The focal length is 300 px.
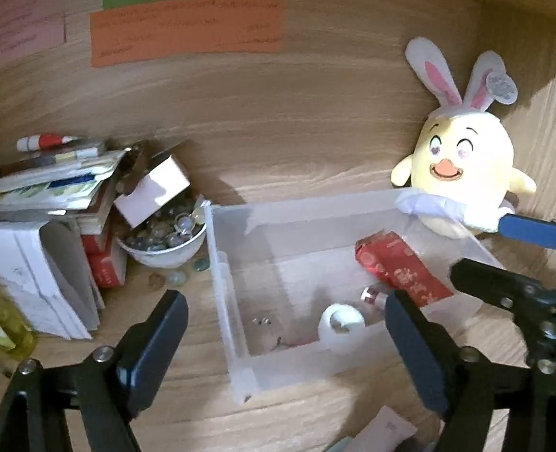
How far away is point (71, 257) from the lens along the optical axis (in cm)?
20.5

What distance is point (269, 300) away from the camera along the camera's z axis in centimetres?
28.7

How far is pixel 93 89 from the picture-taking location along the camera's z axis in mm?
243

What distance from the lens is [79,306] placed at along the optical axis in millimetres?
213

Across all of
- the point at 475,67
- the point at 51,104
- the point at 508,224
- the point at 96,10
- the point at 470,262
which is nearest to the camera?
the point at 470,262

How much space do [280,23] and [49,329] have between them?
39.6cm

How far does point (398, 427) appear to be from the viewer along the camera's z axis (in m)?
0.164

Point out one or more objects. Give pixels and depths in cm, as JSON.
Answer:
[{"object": "bench", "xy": [200, 414], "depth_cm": 19.1}]

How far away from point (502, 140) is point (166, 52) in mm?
407

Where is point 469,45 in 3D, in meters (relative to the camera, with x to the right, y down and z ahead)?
(0.297, -0.279, 0.323)

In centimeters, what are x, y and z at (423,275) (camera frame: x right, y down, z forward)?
(16.2, 5.6, 29.8)

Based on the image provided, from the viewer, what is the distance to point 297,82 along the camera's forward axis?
312 mm

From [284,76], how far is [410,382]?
0.338 m

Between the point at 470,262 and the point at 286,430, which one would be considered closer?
the point at 470,262

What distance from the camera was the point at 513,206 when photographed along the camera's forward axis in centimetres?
33.9

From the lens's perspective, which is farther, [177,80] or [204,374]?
[177,80]

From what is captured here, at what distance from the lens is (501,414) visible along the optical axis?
6.66 inches

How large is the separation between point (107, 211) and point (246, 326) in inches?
6.65
